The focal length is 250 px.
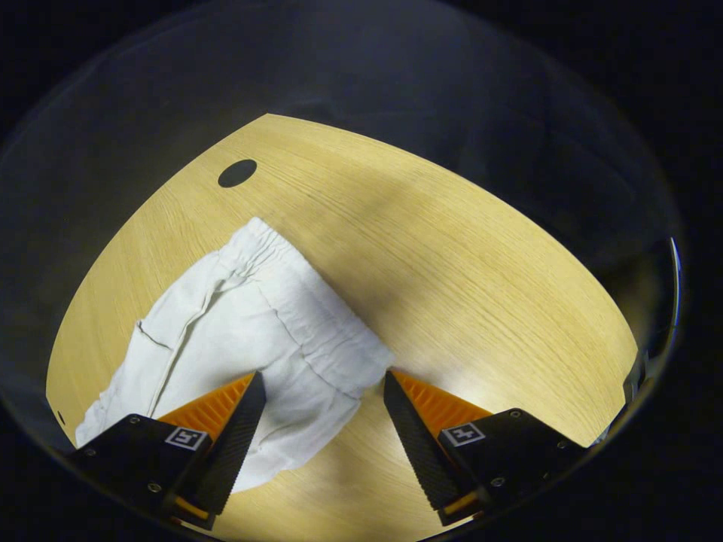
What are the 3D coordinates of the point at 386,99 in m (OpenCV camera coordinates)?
(0.073, -0.393, 0.375)

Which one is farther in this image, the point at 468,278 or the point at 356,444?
the point at 468,278

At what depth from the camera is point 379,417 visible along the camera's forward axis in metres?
0.133

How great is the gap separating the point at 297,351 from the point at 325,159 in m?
0.225

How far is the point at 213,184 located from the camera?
248 mm

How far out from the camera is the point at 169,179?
0.273 meters

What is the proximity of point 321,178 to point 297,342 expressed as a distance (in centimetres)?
18.2

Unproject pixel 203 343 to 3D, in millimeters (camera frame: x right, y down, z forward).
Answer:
(-121, 65, 151)

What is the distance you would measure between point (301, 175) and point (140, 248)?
0.239m

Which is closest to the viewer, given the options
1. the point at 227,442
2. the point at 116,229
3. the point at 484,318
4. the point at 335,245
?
the point at 227,442

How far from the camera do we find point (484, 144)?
410 millimetres

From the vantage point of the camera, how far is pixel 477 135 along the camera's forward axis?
1.313ft

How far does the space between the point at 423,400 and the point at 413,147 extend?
1.752 ft

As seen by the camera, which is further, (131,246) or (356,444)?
(131,246)

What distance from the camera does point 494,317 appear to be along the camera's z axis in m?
0.160

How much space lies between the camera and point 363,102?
0.381 meters

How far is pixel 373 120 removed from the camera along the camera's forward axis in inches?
16.58

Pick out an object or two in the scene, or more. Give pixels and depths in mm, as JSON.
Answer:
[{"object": "waist", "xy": [317, 316], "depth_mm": 161}, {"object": "desk", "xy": [474, 285], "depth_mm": 171}]
